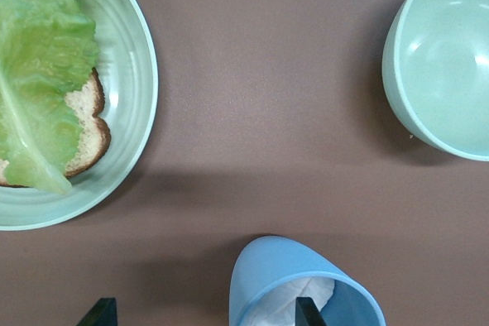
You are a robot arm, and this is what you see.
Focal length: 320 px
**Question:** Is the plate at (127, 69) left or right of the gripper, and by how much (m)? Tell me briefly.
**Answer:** I'd say 0.059 m to the left.

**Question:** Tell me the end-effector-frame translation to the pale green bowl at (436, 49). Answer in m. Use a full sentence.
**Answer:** Move 0.165 m to the right, 0.156 m up and 0.085 m forward.

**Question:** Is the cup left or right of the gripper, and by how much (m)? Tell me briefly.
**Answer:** I'd say 0.036 m to the right.

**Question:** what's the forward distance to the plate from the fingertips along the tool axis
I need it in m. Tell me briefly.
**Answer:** 0.073 m from the fingertips.

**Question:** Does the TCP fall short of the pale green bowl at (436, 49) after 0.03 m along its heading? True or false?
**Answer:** true

